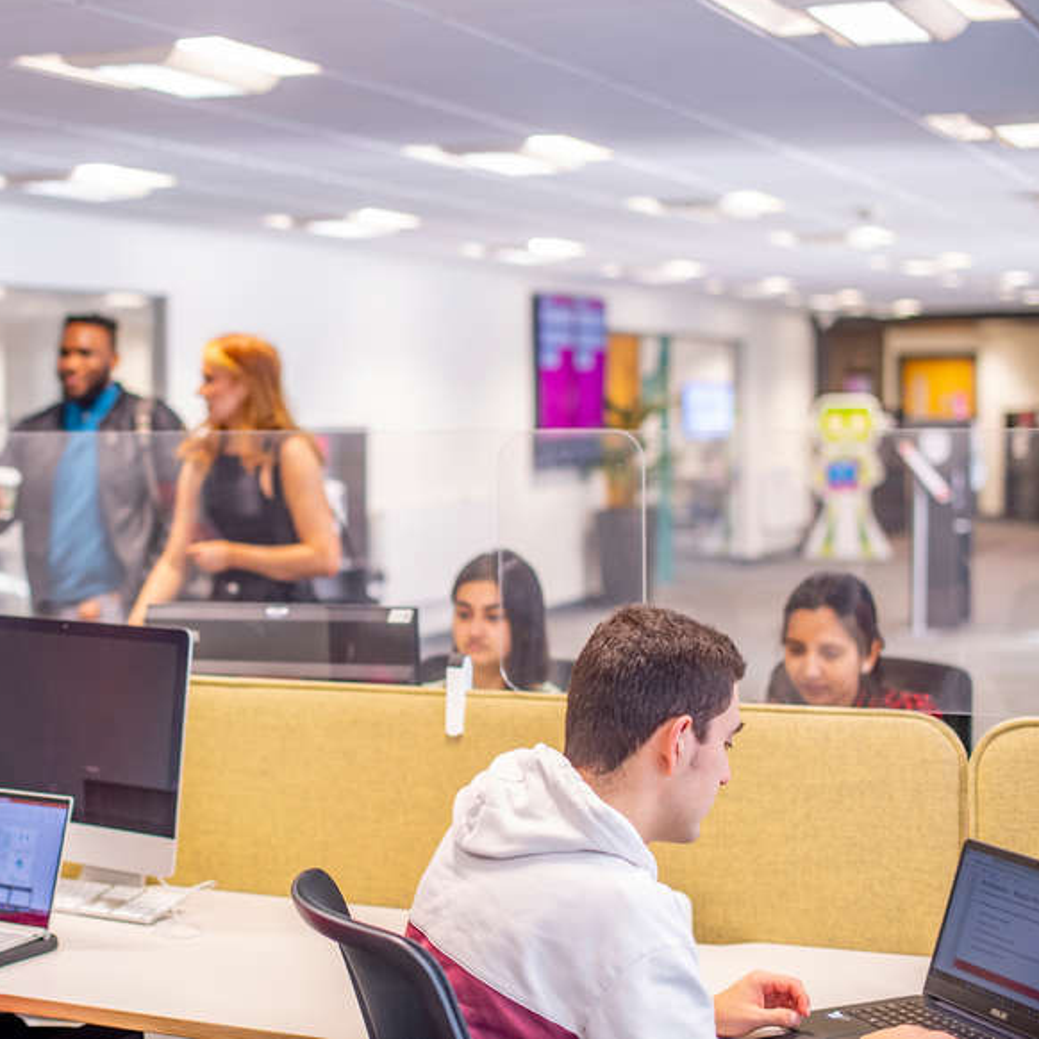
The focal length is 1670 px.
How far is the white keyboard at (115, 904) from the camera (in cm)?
271.9
